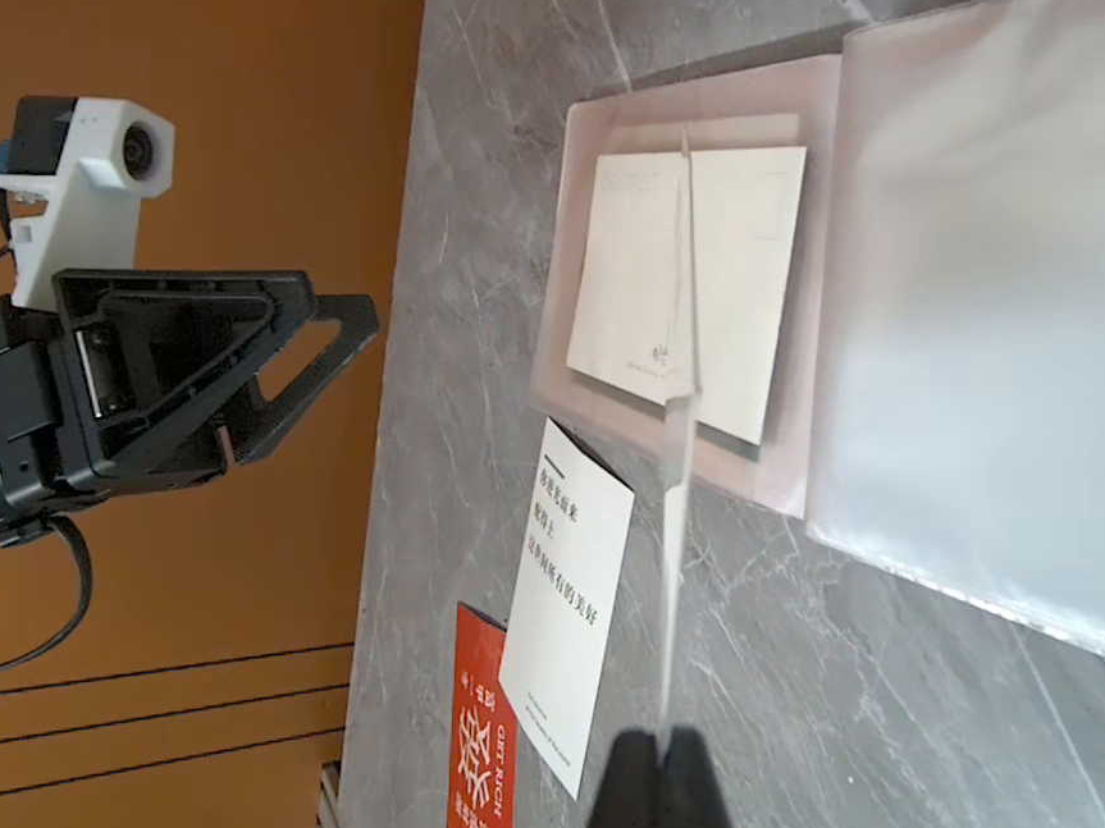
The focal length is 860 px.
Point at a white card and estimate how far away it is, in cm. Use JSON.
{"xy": [576, 498], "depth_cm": 42.2}
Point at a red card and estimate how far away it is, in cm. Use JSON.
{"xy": [483, 716], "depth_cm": 49.1}
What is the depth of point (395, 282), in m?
0.701
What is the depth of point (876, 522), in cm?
23.9
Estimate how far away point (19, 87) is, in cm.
59.3
